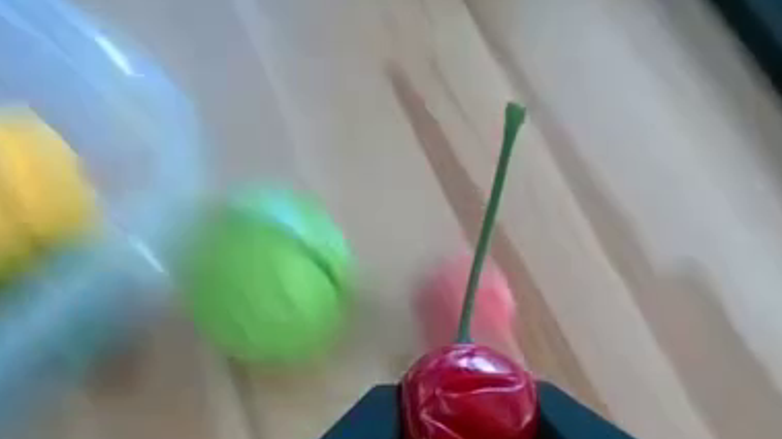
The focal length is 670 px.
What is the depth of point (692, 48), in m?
0.27
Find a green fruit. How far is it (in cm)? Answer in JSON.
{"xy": [265, 277], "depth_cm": 18.7}
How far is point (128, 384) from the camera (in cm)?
21.0
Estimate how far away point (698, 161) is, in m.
0.25
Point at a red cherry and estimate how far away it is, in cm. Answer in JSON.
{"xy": [467, 388], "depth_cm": 9.2}
